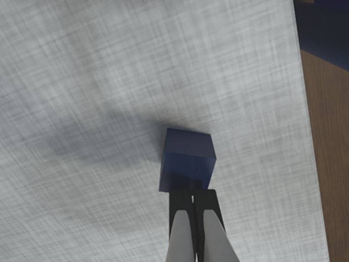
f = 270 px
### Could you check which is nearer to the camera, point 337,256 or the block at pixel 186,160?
block at pixel 186,160

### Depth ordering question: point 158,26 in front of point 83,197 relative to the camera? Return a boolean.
true

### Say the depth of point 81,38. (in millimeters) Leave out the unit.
126

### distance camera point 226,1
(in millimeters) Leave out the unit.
118

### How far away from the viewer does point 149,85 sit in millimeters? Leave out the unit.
136

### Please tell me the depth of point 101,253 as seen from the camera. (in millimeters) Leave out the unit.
197

